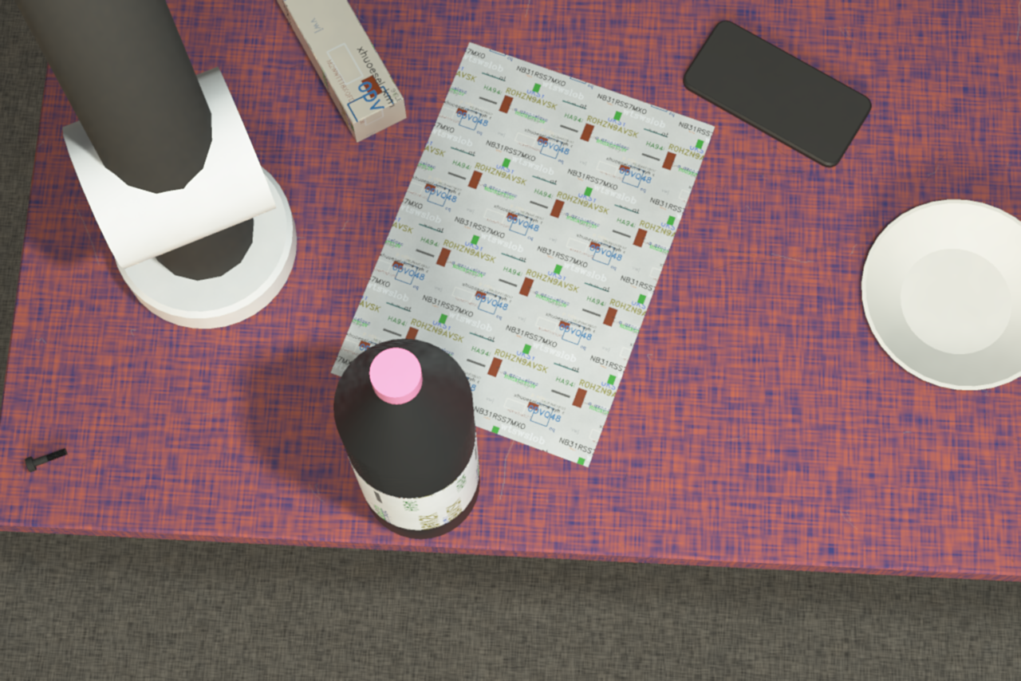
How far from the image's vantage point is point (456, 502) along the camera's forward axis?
1.246 metres

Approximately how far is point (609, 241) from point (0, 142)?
1.113 meters

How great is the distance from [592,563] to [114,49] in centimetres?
117.1

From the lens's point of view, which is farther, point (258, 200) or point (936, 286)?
point (936, 286)

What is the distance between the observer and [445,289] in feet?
4.524

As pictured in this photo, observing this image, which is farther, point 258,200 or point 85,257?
point 85,257

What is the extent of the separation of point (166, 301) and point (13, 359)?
132 millimetres

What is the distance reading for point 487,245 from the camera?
1.389 m

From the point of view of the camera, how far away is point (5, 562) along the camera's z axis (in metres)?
2.075

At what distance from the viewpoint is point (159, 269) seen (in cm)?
134.7

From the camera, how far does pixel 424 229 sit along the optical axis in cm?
139.3

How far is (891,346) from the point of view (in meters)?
1.344

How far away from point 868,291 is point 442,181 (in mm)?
343

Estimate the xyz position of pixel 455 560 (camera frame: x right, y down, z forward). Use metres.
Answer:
(-0.064, 0.257, 2.074)

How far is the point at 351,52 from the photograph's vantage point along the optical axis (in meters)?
1.394

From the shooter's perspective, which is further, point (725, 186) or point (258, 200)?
point (725, 186)

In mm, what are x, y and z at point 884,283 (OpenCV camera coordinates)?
(289, -44, 1367)
